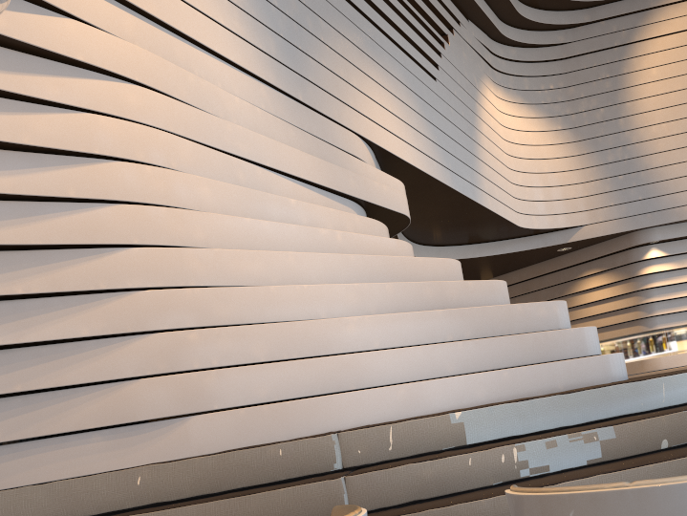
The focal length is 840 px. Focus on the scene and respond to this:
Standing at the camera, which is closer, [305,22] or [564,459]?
[564,459]

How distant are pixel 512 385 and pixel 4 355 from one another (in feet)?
7.82

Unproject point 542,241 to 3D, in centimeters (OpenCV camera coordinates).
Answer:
(254, -21, 1079)

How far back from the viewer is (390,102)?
674 cm

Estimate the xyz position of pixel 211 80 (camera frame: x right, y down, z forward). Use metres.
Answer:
(-0.65, -0.87, 4.36)

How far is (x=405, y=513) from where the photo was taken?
10.7ft

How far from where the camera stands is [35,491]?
10.6 ft

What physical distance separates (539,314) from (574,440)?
112 cm

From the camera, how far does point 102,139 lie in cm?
353

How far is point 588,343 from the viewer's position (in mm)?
4770

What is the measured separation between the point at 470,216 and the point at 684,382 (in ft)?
16.4

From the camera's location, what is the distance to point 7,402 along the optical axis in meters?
3.26

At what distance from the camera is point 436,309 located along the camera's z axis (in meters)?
4.53

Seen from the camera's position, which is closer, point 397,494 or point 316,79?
point 397,494

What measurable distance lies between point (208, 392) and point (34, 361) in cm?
69

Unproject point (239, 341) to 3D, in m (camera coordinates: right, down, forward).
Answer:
(-0.45, 0.36, 3.67)

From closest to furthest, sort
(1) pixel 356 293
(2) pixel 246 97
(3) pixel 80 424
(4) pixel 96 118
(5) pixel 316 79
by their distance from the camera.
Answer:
(3) pixel 80 424 → (4) pixel 96 118 → (1) pixel 356 293 → (2) pixel 246 97 → (5) pixel 316 79

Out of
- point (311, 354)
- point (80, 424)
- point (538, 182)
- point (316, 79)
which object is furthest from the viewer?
point (538, 182)

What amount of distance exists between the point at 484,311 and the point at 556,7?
7.47 metres

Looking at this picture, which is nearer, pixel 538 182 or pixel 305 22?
pixel 305 22

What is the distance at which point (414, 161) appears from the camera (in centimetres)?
697

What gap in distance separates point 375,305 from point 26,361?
1.71 m

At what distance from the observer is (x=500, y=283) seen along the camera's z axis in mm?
4944
